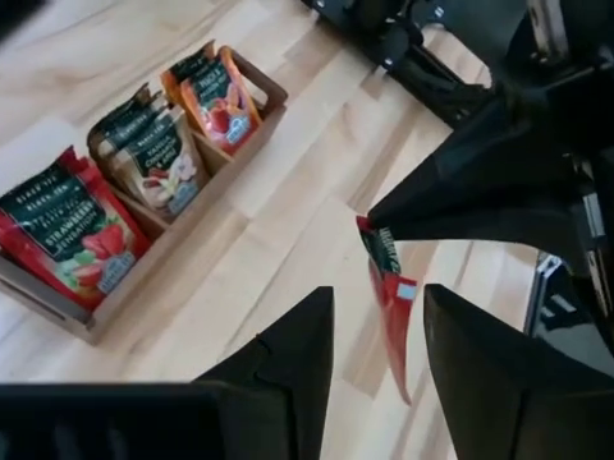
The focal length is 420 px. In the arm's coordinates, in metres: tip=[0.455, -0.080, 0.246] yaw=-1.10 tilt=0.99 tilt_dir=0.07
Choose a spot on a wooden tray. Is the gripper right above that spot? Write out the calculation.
Wooden tray: pixel (36, 288)
Where the gripper would land: (184, 411)
Error right in the picture ≈ -0.101 m
Error up in the picture ≈ 0.048 m
Picture right, in the arm's axes = (cos(yaw), sin(yaw)) = (cos(-1.10), sin(-1.10)) = (0.454, -0.891)
Picture up, in the arm's axes = (-sin(yaw), cos(yaw)) = (0.891, 0.454)
Move = error right × picture right + error up × picture up = -0.101 × (0.454, -0.891) + 0.048 × (0.891, 0.454) = (-0.003, 0.112) m
Target = tip + move = (0.455, -0.080) + (-0.003, 0.112) = (0.452, 0.032) m
Length of the move = √((-0.003)² + 0.112²) = 0.112 m
Lined up (within 0.02 m)? 0.112 ≥ 0.02, so no
